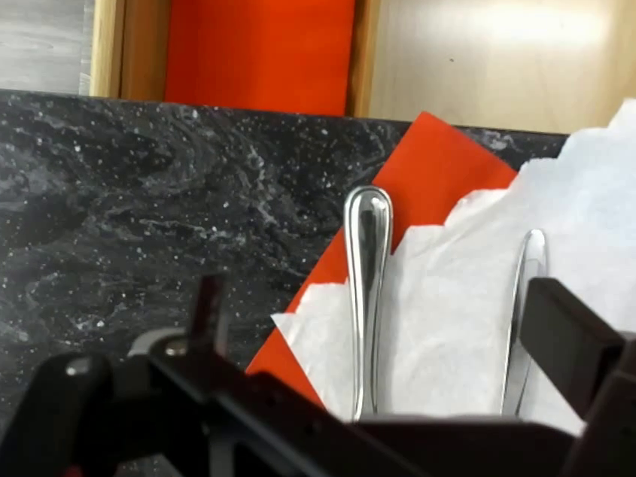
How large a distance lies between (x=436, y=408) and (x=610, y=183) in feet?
0.408

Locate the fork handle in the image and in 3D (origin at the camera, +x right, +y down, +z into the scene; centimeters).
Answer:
(533, 258), at (9.4, 0.9, 25.1)

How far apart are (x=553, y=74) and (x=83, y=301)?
0.344 m

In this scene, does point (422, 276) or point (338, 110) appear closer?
point (422, 276)

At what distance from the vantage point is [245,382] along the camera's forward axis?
9.6 centimetres

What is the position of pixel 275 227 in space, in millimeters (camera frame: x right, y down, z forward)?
(-20, -5, 249)

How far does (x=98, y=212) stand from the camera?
9.73 inches

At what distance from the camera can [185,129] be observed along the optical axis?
246 mm

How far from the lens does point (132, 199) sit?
9.73 inches

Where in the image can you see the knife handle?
(368, 241)

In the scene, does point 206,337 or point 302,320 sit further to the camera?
point 302,320

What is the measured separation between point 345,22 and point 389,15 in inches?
1.50

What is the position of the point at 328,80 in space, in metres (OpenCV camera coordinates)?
(0.007, -0.109, 0.383)

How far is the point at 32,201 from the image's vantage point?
0.246 metres

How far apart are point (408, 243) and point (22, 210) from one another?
17.8 centimetres

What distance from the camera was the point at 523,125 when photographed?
1.321 feet

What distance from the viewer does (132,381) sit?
10.9 cm

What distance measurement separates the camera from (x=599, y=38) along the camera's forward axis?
0.401 meters

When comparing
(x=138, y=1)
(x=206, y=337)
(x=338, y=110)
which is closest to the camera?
(x=206, y=337)
